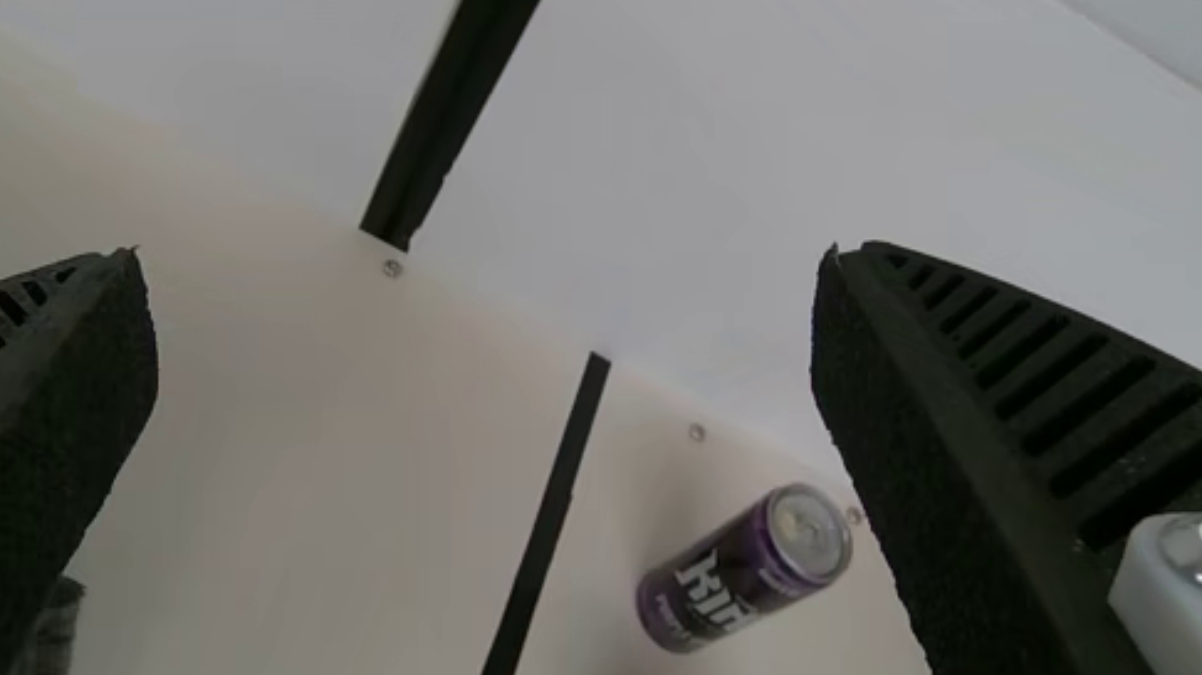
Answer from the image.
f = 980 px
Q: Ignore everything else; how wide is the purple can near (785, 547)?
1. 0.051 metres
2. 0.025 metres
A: 1
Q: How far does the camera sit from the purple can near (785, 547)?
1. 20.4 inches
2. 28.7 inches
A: 1
